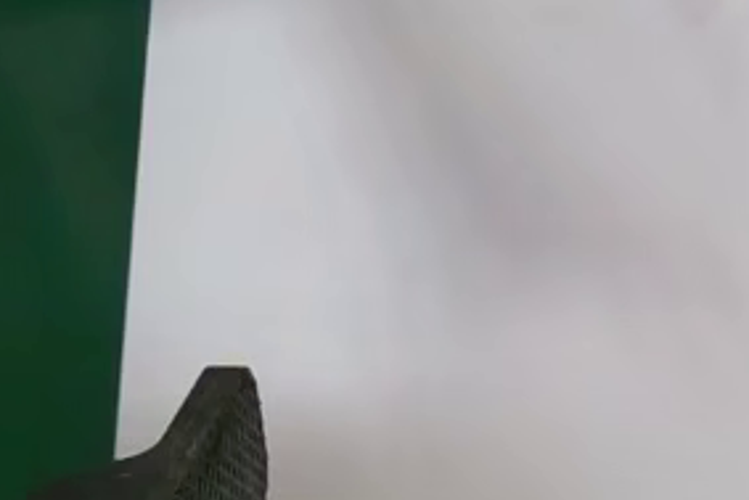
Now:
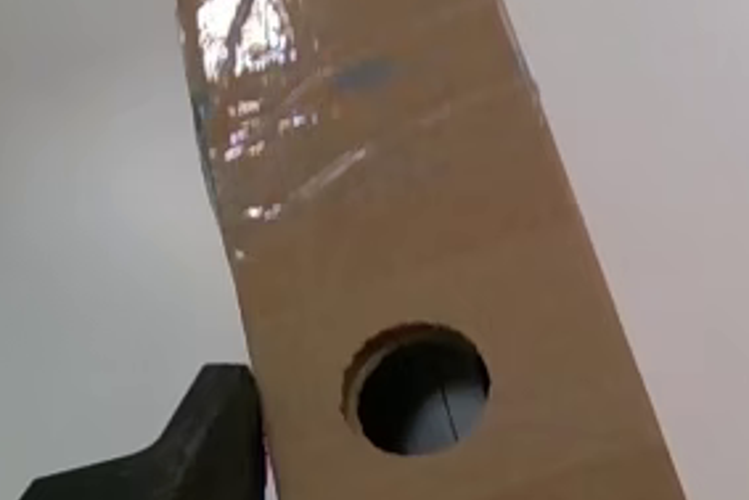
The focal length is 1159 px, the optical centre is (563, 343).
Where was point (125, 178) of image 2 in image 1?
out of view
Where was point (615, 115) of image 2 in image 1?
out of view
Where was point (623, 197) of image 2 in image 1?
out of view
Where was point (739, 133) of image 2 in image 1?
out of view
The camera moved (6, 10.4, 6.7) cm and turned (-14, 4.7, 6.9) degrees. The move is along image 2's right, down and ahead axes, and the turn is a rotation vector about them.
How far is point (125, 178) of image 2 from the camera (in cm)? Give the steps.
Same point in image 1: out of view, so can't triangulate
Depth ≈ 46.2 cm
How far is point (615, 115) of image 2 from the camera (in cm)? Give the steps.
Same point in image 1: out of view, so can't triangulate
Depth ≈ 46.2 cm
